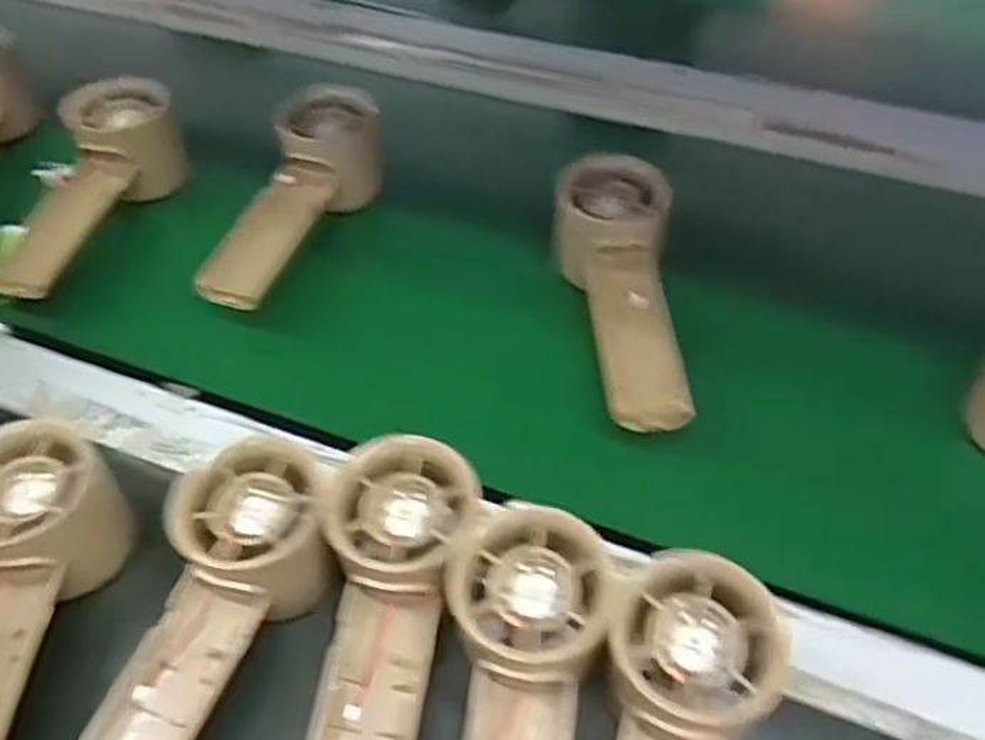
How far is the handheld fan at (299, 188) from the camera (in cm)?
45.7
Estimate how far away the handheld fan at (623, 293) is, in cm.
40.5
